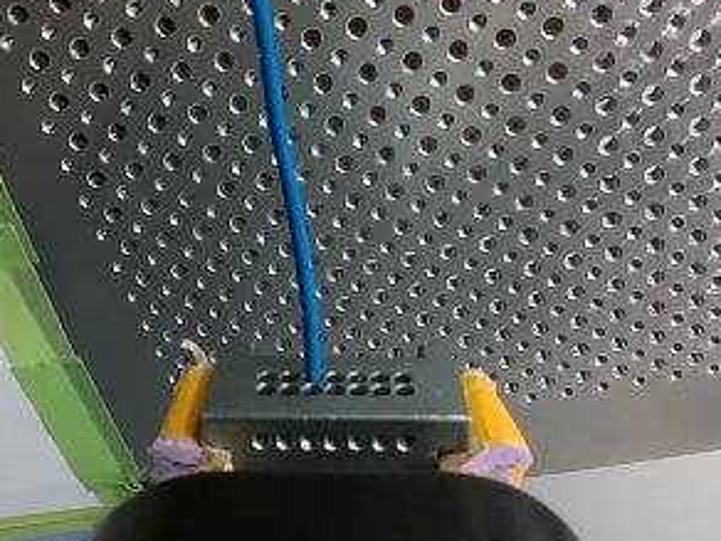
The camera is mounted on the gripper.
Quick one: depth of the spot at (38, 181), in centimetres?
That's 35.9 centimetres.
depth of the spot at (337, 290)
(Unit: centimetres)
I'd say 39.6 centimetres.
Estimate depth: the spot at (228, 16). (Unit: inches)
Close to 12.5 inches.
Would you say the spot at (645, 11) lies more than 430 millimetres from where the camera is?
Nope
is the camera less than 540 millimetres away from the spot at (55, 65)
Yep
